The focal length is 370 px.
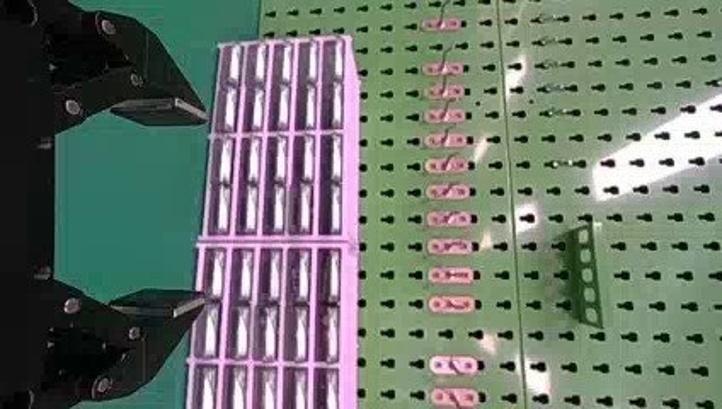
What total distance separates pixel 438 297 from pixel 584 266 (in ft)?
0.787

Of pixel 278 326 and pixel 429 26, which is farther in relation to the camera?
pixel 429 26

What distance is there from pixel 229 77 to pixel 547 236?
0.597 meters

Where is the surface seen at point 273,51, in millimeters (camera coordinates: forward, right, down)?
(588, -144, -250)

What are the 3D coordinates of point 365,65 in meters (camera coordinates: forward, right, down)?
(0.741, 0.005, -0.287)

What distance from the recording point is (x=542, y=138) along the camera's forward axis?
68.2 cm

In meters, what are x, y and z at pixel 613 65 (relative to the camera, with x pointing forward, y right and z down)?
(0.690, 0.477, -0.270)

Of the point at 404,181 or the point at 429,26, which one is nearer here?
the point at 404,181

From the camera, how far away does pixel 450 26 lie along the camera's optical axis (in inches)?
29.06

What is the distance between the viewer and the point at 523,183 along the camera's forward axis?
66.5 cm

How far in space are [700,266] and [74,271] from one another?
0.876 m

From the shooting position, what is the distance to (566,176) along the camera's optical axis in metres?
0.660

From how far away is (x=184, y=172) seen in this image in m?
0.517

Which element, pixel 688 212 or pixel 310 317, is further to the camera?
pixel 688 212

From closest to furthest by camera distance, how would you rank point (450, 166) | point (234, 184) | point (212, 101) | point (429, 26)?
point (234, 184) → point (212, 101) → point (450, 166) → point (429, 26)

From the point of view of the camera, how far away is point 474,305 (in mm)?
631

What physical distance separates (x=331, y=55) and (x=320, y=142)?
0.473 feet

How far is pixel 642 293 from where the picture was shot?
61.0 centimetres

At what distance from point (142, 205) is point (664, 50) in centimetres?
91.6

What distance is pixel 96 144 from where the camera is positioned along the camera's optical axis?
1.187ft

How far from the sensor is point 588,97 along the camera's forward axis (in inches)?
26.89

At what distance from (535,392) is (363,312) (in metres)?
0.309

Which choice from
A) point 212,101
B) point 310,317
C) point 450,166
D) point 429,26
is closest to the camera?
point 310,317
